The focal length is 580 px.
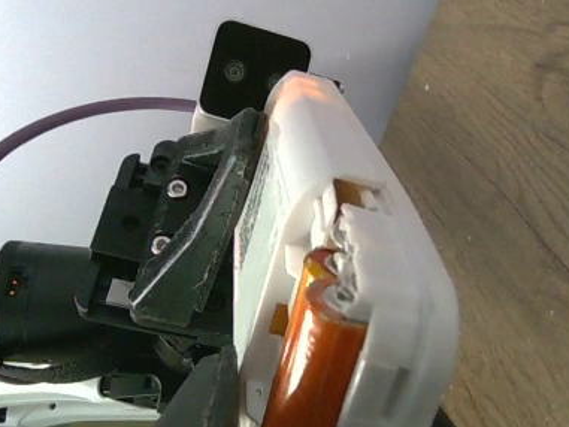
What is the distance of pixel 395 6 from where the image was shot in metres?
0.664

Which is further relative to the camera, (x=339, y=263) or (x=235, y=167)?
(x=235, y=167)

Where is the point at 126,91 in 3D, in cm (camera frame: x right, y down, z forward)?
(-18.2, -14.1, 67.8)

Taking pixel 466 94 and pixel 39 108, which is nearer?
pixel 466 94

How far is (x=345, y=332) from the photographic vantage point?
0.210 feet

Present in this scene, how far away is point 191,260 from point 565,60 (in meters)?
0.348

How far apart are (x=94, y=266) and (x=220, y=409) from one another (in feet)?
0.501

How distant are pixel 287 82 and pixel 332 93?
1.6cm

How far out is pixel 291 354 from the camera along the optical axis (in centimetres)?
7.1

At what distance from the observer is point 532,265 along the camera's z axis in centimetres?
40.5

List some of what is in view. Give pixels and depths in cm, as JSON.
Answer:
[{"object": "orange battery", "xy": [305, 388], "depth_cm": 6.8}]

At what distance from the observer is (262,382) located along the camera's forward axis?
0.096 meters

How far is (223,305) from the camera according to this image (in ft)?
0.625

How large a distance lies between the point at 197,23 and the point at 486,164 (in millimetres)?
359

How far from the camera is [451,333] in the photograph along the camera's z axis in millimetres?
62

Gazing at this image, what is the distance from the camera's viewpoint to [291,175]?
10.0cm

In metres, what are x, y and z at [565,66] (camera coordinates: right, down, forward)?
(0.204, -0.106, 0.403)

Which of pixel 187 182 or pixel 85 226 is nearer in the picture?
pixel 187 182
